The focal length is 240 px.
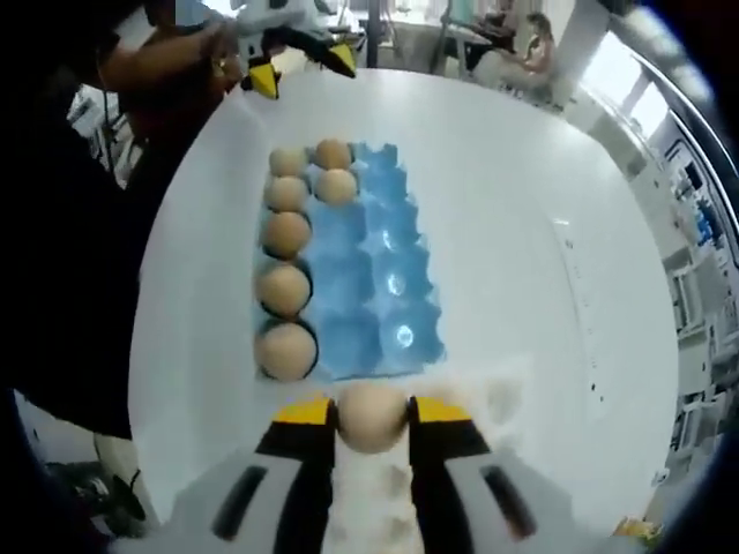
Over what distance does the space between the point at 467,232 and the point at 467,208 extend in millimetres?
35

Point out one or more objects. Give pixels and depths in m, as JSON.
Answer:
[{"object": "white egg tray", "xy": [499, 390], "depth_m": 0.167}, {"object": "blue egg tray", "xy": [387, 248], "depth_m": 0.199}, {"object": "tan egg", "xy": [370, 416], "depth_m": 0.099}]

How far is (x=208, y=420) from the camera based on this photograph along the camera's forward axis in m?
0.16

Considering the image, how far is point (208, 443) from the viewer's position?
15.1 centimetres

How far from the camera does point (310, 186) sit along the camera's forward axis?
21.6 cm

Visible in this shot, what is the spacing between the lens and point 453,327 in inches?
8.16

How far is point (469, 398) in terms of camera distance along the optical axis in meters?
0.16

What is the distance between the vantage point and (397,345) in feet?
0.57

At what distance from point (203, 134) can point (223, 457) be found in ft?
1.60

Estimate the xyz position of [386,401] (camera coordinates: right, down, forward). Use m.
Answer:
(0.007, 0.055, 0.105)

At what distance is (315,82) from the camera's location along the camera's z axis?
36.5 cm

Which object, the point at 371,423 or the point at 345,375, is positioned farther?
the point at 345,375

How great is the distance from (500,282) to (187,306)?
0.32 m

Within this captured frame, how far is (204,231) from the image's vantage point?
0.744 ft

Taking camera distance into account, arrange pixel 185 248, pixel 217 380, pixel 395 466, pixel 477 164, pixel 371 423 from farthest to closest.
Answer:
1. pixel 477 164
2. pixel 185 248
3. pixel 217 380
4. pixel 395 466
5. pixel 371 423

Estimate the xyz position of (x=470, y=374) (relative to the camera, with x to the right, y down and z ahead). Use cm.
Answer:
(7.7, 7.1, 17.0)

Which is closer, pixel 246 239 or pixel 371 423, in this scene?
pixel 371 423

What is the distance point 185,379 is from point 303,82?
55.5cm
